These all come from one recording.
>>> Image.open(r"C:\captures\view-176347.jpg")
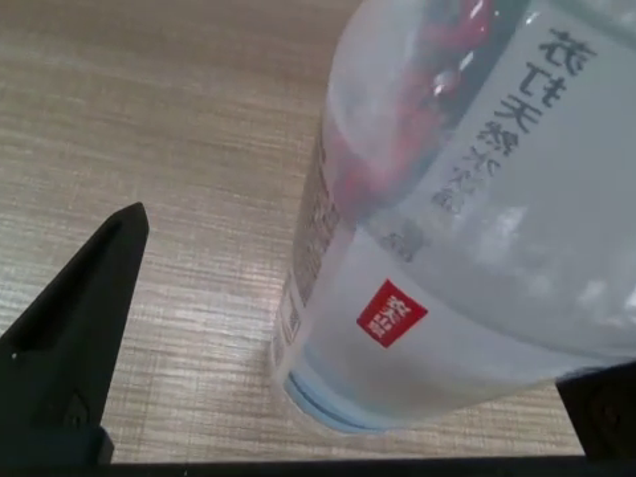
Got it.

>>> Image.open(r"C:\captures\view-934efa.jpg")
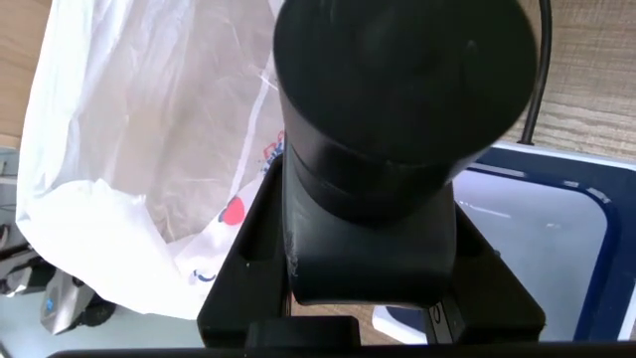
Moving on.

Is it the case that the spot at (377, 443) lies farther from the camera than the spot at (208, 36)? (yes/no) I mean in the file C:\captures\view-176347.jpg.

No.

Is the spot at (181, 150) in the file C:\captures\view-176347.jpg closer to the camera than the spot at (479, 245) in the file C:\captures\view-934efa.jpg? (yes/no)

No.

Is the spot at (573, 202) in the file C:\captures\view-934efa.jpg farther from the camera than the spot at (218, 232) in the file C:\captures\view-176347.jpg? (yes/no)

No.

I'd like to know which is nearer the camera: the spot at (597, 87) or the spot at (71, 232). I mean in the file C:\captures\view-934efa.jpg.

The spot at (597, 87).

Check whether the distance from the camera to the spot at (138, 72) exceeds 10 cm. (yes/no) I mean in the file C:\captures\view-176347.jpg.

Yes.

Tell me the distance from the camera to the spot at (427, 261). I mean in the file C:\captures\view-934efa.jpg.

6.7 cm.

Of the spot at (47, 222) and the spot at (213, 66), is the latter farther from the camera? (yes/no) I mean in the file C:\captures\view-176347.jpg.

Yes.

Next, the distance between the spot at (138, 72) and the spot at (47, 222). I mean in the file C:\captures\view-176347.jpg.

10.2 cm.

